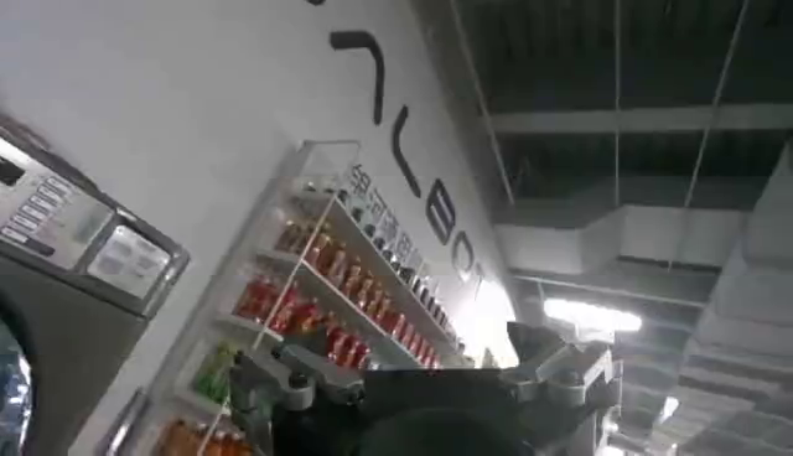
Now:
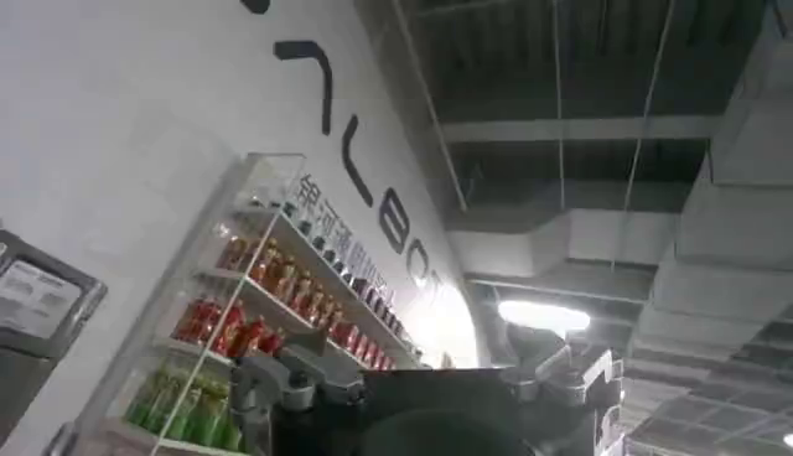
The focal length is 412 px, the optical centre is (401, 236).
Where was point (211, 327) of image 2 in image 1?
[269, 306]
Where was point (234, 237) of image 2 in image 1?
[290, 221]
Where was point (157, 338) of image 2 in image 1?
[220, 314]
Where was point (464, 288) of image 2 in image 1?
[508, 283]
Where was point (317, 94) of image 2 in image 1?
[370, 84]
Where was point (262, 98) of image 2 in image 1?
[318, 87]
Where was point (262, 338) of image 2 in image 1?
[313, 320]
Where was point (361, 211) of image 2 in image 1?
[409, 201]
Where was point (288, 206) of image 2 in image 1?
[342, 193]
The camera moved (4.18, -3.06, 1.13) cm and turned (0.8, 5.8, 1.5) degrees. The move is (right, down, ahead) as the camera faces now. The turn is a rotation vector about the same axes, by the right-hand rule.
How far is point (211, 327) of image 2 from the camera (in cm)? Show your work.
Match in image 1: (269, 306)
Lens distortion: small
With the camera's turn undone = (269, 306) rotated by (-0.8, -5.8, -1.5) degrees = (223, 319)
Shift in x = 223 − 211 = 12 px
Pixels from centre = 223 − 401 = -178 px
Depth = (focal length × move right − pixels from centre × move ahead) / shift = (412 × 4.18 − (-178) × 1.13) / 12 = (1722.16 − (-201.14)) / 12 = 1923.3 / 12 = 160.3 cm
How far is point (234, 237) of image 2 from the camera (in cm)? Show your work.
Match in image 1: (290, 221)
Lens distortion: small
With the camera's turn undone = (290, 221) rotated by (-0.8, -5.8, -1.5) degrees = (244, 230)
Shift in x = 244 − 234 = 10 px
Pixels from centre = 244 − 401 = -157 px
Depth = (focal length × move right − pixels from centre × move ahead) / shift = (412 × 4.18 − (-157) × 1.13) / 10 = (1722.16 − (-177.41)) / 10 = 1899.57 / 10 = 190.0 cm
